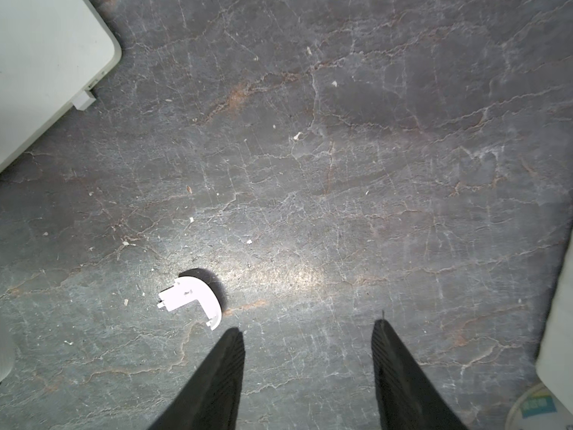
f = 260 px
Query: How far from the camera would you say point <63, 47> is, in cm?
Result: around 19.6 cm
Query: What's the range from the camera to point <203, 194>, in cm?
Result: around 22.3 cm
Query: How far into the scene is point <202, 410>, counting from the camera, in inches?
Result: around 2.7 in
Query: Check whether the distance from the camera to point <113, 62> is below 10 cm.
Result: no
